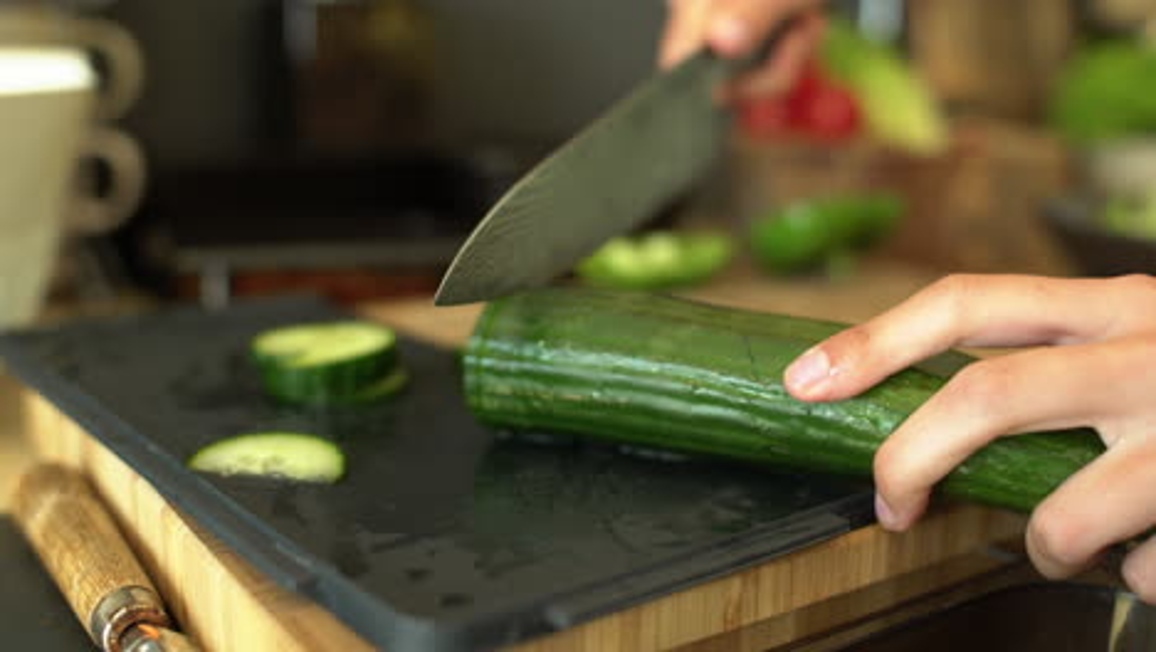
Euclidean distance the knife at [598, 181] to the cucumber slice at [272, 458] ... 16 centimetres
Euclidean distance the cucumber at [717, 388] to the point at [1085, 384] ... 11 centimetres
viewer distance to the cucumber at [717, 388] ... 56 centimetres
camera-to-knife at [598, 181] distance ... 65 centimetres
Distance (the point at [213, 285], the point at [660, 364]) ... 39 centimetres
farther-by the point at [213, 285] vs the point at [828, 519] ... 36 centimetres
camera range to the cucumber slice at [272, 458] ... 57 centimetres
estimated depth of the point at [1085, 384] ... 50 centimetres
